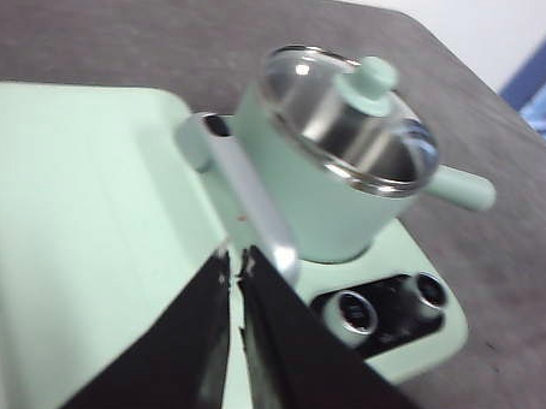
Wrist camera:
Q: Is it a move to the right to line the TCP up with the lid near (332, 102)? Return a boolean.
A: True
Q: What's the depth of the lid near (332, 102) in this frame?
A: About 41.1 cm
